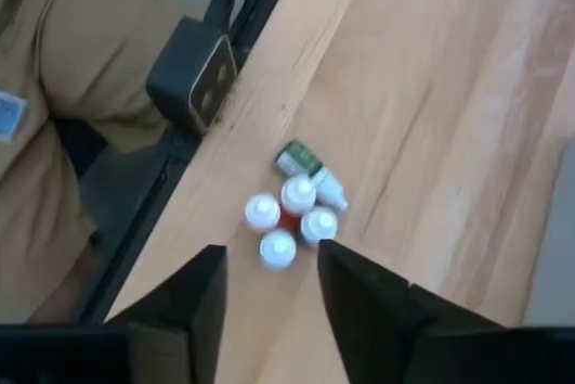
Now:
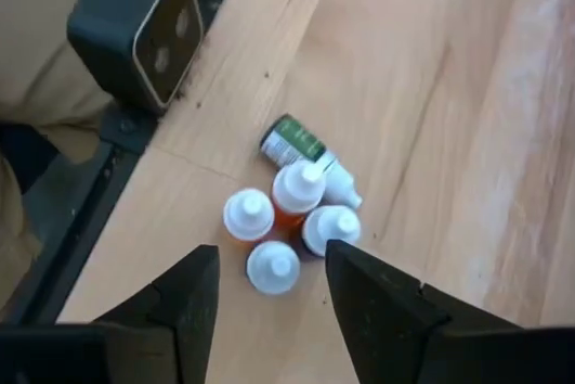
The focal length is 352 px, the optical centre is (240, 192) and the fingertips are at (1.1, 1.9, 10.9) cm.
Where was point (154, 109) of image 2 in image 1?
[199, 131]
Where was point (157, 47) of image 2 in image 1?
[205, 91]
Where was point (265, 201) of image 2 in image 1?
[274, 203]
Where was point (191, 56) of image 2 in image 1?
[227, 92]
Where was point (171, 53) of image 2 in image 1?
[214, 93]
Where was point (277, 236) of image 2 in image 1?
[283, 227]
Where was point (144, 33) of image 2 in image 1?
[197, 85]
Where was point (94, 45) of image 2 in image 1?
[164, 94]
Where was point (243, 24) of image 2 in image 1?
[267, 64]
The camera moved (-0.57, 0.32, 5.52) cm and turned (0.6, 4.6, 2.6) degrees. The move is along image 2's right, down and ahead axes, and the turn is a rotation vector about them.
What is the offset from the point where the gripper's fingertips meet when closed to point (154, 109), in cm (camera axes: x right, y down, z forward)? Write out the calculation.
Match in image 1: (199, 131)
Lens distortion: small
Without the rotation = (199, 131) rotated by (-0.6, -4.6, -2.6) degrees = (167, 137)
Disparity in y = 137 - 109 = 28 px
Pixels from centre = 137 - 192 = -55 px
Depth = (focal length * move down - pixels from centre * move ahead) / disparity = (352 * 0.32 - (-55) * 5.52) / 28 = (112.64 - (-303.6)) / 28 = 416.24 / 28 = 14.9 cm
Right of the camera = (x - centre x) * depth / focal length = (154 - 240) * 14.9 / 352 = -3.6 cm
Down from the camera = (y - centre y) * depth / focal length = (109 - 192) * 14.9 / 352 = -3.5 cm
From the fingertips = (right, down, depth) - fingertips = (-3.6, -3.5, 14.9) - (1.1, 1.9, 10.9) = (-4.7, -5.4, 4.0) cm
Between the fingers? no
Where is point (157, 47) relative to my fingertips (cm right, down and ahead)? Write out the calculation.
Match in image 1: (205, 91)
Lens distortion: small
Without the rotation = (205, 91) rotated by (-0.6, -4.6, -2.6) degrees = (172, 96)
Disparity in y = 96 - 47 = 49 px
Pixels from centre = 96 - 192 = -96 px
Depth = (focal length * move down - pixels from centre * move ahead) / disparity = (352 * 0.32 - (-96) * 5.52) / 49 = (112.64 - (-529.92)) / 49 = 642.56 / 49 = 13.1 cm
Right of the camera = (x - centre x) * depth / focal length = (157 - 240) * 13.1 / 352 = -3.1 cm
Down from the camera = (y - centre y) * depth / focal length = (47 - 192) * 13.1 / 352 = -5.4 cm
From the fingertips = (right, down, depth) - fingertips = (-3.1, -5.4, 13.1) - (1.1, 1.9, 10.9) = (-4.2, -7.3, 2.2) cm
Between the fingers? no
